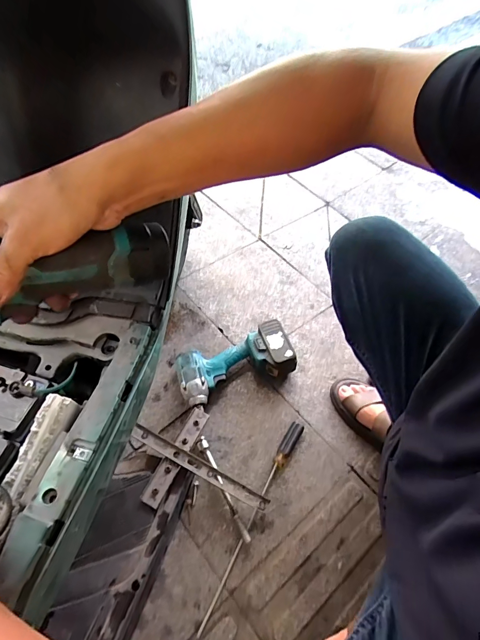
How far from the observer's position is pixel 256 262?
101.3 centimetres

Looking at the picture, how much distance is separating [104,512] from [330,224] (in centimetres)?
97.9

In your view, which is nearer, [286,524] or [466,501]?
[466,501]

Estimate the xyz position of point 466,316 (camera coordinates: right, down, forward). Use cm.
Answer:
(29.6, -0.5, 47.7)

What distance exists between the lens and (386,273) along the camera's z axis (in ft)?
1.592

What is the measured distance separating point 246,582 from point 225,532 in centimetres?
8.4

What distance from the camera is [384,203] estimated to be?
1232 millimetres

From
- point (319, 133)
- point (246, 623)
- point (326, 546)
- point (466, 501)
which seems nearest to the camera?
point (466, 501)

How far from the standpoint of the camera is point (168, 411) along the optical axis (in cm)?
76.5

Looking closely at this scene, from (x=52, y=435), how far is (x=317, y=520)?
1.586ft

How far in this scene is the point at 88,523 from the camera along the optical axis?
24.56 inches

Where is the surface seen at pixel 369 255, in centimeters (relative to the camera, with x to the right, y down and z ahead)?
(17.3, -8.6, 49.0)

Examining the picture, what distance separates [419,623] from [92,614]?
54.1cm

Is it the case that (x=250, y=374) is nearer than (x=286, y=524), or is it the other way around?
(x=286, y=524)

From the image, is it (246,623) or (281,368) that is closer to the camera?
(246,623)

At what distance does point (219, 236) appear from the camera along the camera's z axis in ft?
3.481

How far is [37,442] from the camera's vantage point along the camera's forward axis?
402 mm

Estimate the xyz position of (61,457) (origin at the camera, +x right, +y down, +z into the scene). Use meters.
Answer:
(-0.187, 0.143, 0.382)

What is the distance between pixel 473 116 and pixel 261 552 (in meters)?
0.669

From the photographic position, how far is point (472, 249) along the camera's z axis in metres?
1.126

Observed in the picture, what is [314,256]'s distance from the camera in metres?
1.057

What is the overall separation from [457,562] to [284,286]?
763mm

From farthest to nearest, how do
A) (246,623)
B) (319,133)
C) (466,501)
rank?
(246,623) → (319,133) → (466,501)
